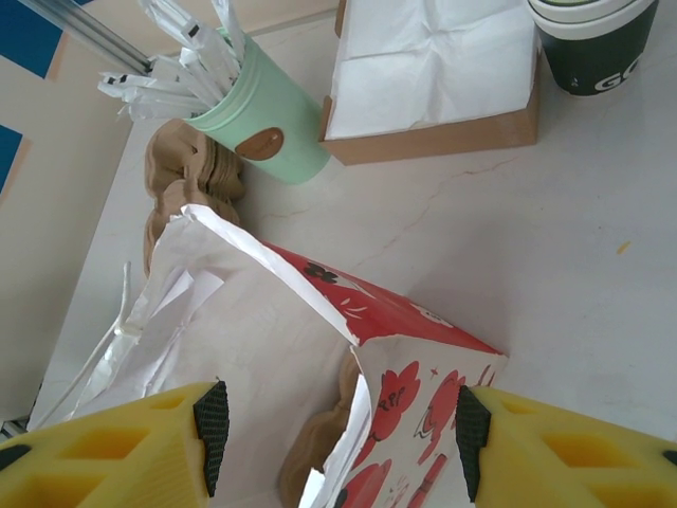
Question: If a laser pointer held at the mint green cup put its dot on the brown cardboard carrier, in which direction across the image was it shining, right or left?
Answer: Right.

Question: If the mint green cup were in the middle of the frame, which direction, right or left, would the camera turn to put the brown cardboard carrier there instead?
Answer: Right.

